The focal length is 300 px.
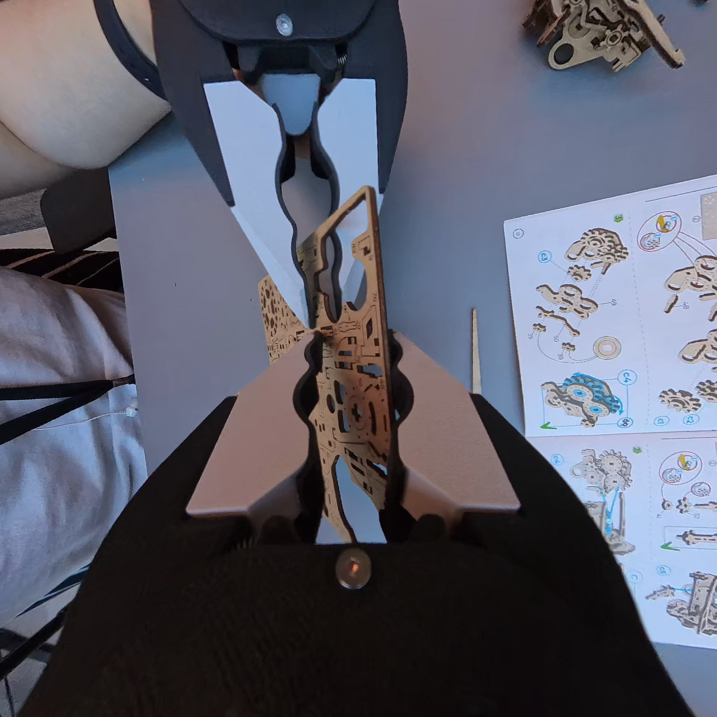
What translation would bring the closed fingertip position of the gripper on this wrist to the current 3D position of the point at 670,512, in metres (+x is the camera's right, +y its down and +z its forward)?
(0.208, 0.115, 0.046)

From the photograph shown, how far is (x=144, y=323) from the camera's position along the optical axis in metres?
0.30

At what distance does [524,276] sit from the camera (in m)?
0.20

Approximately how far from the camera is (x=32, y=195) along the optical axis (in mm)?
1251

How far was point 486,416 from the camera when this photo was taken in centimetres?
8.6

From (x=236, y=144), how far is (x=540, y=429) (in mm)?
242

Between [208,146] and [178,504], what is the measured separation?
0.13 meters

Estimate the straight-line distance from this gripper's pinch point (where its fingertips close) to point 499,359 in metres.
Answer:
0.12

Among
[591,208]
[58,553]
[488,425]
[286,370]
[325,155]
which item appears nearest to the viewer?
[488,425]

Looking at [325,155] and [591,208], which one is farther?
[591,208]

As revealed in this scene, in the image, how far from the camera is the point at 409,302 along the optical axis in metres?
0.23

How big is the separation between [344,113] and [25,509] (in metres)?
0.39

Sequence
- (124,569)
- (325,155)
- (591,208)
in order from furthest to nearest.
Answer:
1. (591,208)
2. (325,155)
3. (124,569)

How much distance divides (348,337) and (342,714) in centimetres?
10.4

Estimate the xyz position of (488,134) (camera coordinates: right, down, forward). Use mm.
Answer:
(87, -149, 201)

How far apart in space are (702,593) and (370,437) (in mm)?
269

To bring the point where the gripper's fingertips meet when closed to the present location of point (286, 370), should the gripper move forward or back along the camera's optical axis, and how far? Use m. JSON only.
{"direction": "back", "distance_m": 0.048}

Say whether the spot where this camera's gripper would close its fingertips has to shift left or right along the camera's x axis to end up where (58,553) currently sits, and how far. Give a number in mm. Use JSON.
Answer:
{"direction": "left", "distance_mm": 283}

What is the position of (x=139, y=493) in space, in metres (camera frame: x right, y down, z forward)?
(-0.048, 0.029, 0.066)

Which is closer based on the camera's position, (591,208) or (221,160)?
(221,160)

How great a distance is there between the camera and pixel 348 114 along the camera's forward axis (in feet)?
0.40

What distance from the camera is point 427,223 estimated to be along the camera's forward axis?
21.8 centimetres

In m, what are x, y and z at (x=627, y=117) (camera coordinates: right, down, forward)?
(0.162, -0.145, 0.181)

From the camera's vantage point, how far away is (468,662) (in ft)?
0.13

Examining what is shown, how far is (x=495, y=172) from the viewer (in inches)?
7.98

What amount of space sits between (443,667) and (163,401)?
33.7 cm

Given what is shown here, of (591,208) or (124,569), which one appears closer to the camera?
(124,569)
